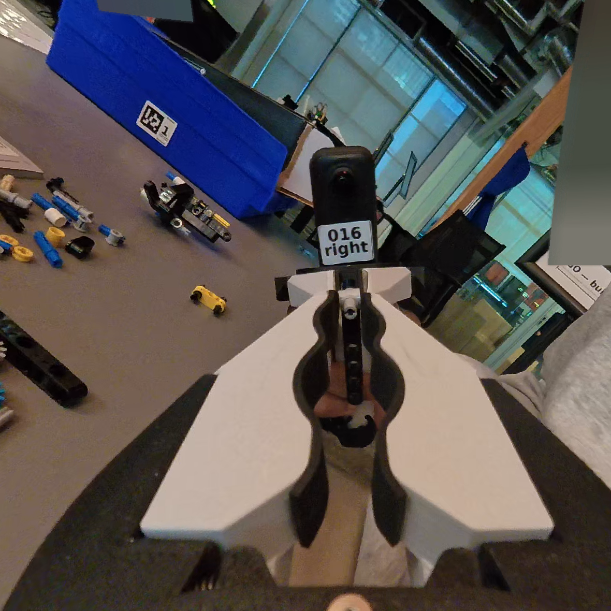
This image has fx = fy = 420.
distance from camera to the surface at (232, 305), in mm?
325 mm
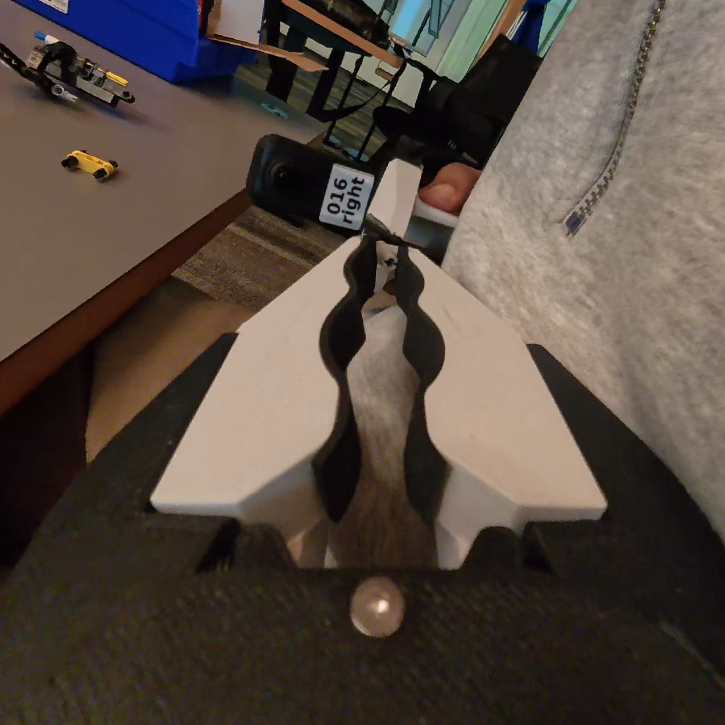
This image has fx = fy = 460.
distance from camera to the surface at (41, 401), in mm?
219 mm
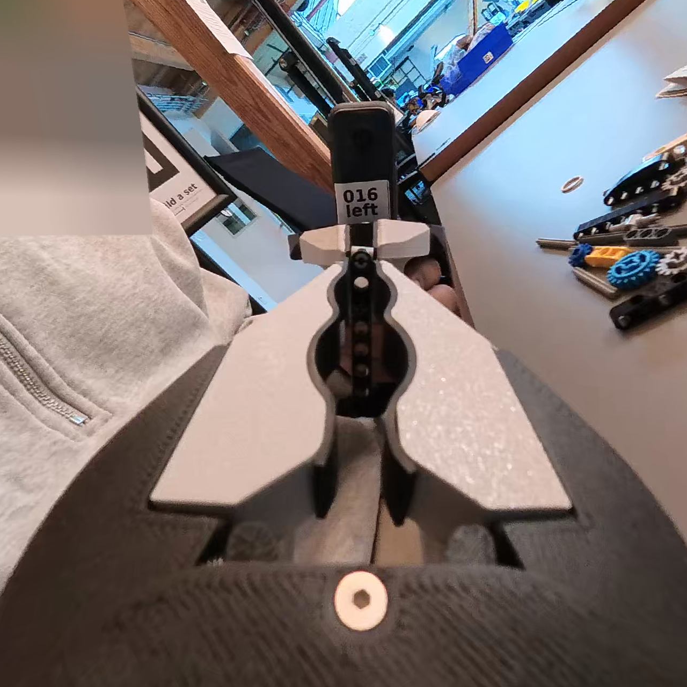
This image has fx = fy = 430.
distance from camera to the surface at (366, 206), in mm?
300 mm
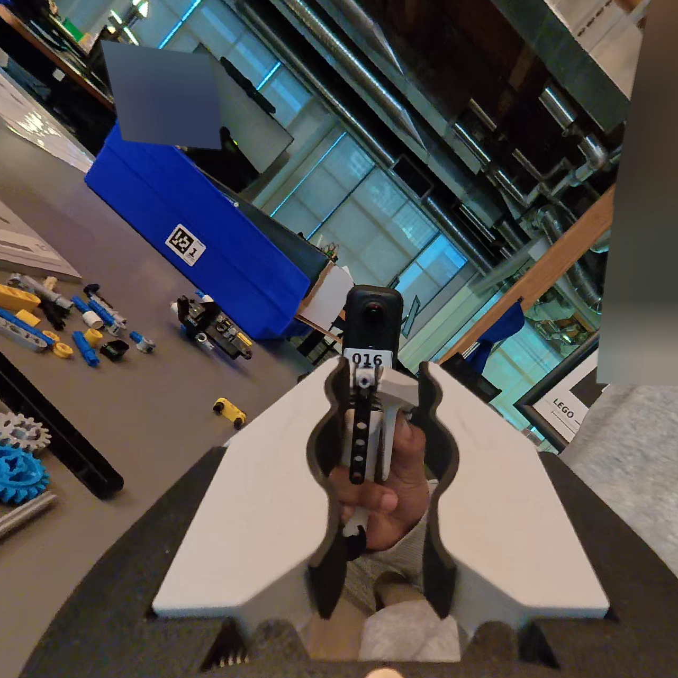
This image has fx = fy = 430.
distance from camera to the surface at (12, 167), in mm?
422 mm
